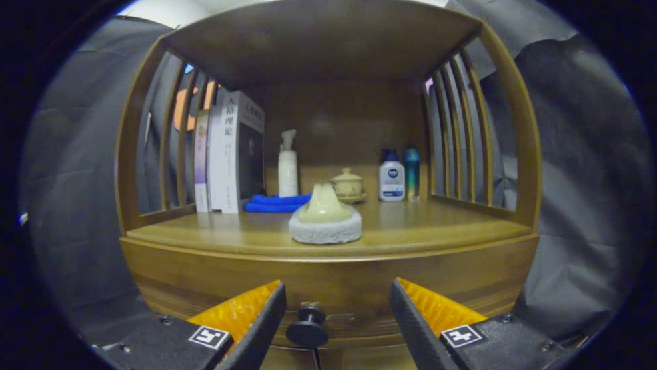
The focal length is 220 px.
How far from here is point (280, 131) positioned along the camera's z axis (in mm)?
528

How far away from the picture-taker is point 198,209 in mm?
378

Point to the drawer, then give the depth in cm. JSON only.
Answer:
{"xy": [440, 275], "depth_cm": 16.1}

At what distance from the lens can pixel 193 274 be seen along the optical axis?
17.1cm

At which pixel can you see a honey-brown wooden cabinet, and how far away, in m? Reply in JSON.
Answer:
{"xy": [334, 281], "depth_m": 0.167}

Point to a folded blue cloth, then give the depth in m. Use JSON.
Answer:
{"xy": [277, 202], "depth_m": 0.389}

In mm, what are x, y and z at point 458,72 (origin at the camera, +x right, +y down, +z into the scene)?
(246, -259, 300)

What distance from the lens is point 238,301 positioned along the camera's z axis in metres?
0.10

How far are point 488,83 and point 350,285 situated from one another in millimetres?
1063

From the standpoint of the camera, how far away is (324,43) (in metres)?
0.33

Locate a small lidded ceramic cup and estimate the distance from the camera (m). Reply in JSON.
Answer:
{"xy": [348, 185], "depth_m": 0.446}

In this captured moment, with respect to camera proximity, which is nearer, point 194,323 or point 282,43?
point 194,323

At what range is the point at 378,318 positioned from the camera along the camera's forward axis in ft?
0.54

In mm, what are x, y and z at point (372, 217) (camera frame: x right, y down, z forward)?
(66, 55, 314)

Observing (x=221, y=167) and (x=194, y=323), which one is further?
(x=221, y=167)

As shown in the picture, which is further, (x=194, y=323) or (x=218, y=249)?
(x=218, y=249)

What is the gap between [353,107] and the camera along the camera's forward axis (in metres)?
0.52

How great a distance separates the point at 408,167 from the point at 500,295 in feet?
1.30

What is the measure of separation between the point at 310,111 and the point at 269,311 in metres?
0.52

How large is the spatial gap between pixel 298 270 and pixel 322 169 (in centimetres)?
38.3

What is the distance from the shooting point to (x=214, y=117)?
1.200 ft

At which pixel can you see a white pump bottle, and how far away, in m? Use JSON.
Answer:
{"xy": [288, 165], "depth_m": 0.482}

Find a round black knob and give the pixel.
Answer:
(307, 331)
